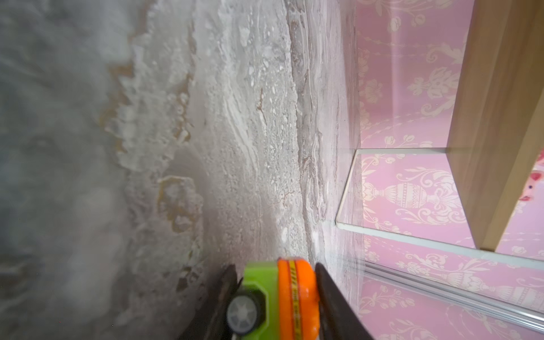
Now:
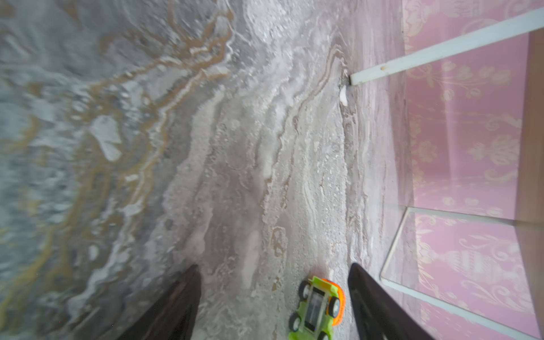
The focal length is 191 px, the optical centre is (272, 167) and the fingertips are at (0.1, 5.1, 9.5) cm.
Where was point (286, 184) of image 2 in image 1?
[184, 91]
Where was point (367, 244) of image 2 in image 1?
[322, 190]
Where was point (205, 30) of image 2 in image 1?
out of view
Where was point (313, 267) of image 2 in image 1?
[257, 232]
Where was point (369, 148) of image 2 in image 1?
[322, 72]
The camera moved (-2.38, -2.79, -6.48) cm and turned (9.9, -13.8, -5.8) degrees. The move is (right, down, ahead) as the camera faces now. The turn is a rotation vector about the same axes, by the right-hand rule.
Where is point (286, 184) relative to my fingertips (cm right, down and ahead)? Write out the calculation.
Match in image 1: (184, 91)
Lens distortion: small
Corrected for the turn = (184, 91) rotated by (-9.9, 13.8, 5.8) degrees = (243, 126)
Shift in y = 126 - 184 = -58 px
Pixels from centre = 126 - 167 = -41 px
Depth = (focal length * move down - pixels from centre * move ahead) / shift = (191 * (-2.79) - (-41) * (-6.48)) / (-58) = (-532.89 - 265.68) / (-58) = -798.57 / (-58) = 13.8 cm
Right of the camera ~ 1.1 cm
Down from the camera ~ 1.1 cm
From the fingertips = (right, down, depth) - fingertips = (1.1, 1.1, 13.8) - (0.1, 5.1, 9.5) = (1.0, -4.0, 4.3) cm
Between the fingers? no
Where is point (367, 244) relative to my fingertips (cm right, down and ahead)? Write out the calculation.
Match in image 1: (322, 190)
Lens distortion: small
Corrected for the turn = (322, 190) rotated by (-9.9, 13.8, 5.8) degrees = (374, 237)
Shift in x = 374 - 367 = 7 px, too small to triangulate
Depth by eye ~ 26.3 cm
Right of the camera ~ 13.1 cm
Down from the camera ~ 10.0 cm
From the fingertips = (right, down, depth) - fingertips = (13.1, 10.0, 26.3) - (0.1, 5.1, 9.5) = (13.0, 4.9, 16.8) cm
Between the fingers? no
